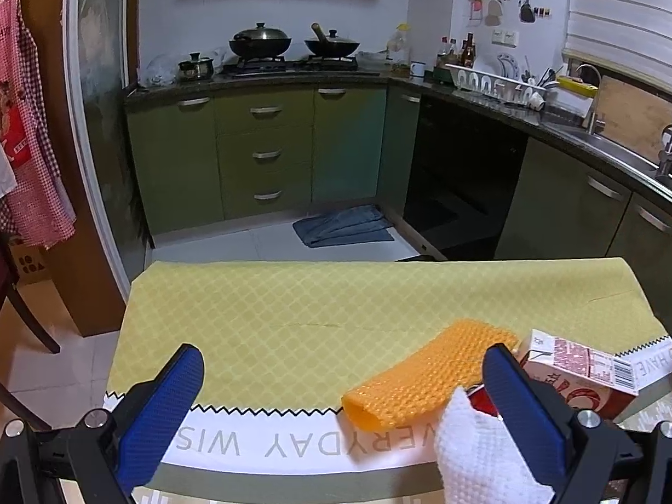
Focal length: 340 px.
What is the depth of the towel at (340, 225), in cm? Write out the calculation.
Real span ≈ 52.4 cm
Endpoints: (294, 230), (389, 221)
Span in the image = √((389 − 294)² + (230 − 221)²) = 95 px
Distance = focal length × real span / span in the image = 340 × 52.4 / 95 = 187.5 cm
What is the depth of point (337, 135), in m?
1.604
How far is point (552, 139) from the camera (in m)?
0.849
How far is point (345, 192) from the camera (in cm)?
182.1
